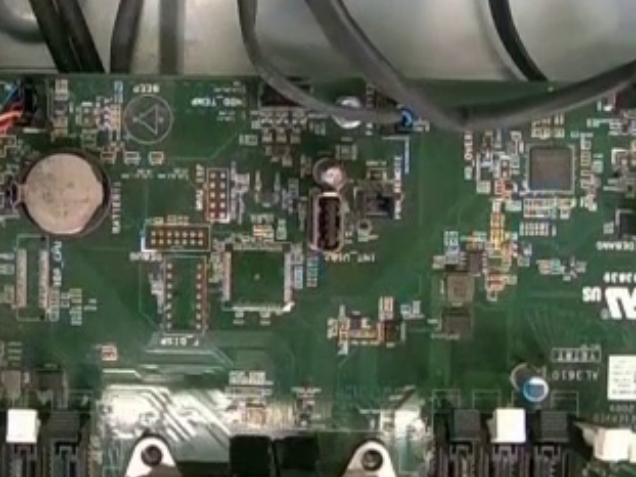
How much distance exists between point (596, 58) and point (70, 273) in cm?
15.1

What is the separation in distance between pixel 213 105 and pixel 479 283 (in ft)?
0.266

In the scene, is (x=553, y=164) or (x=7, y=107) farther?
(x=553, y=164)

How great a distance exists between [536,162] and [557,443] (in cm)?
7.0

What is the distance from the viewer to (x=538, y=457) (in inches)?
8.16

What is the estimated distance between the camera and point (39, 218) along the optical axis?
0.636ft

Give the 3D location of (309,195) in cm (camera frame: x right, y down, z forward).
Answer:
(-0.2, -1.1, 20.4)

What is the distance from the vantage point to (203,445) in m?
0.210

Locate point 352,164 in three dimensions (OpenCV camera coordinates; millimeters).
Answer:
(8, -19, 207)

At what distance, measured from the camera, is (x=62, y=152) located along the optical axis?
0.194 m

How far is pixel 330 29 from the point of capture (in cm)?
14.6

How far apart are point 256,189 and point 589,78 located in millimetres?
86

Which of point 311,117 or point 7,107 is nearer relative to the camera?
point 7,107

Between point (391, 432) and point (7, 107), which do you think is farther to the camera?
point (391, 432)

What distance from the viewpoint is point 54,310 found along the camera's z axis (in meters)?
0.203

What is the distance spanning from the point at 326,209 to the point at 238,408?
5.7 cm

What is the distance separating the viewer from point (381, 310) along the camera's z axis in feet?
0.693

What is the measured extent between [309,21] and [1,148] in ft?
0.287

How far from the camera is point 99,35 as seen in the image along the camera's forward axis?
0.698 ft

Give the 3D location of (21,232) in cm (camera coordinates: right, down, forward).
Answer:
(-7.5, -0.1, 20.0)

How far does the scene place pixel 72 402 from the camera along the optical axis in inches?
8.09
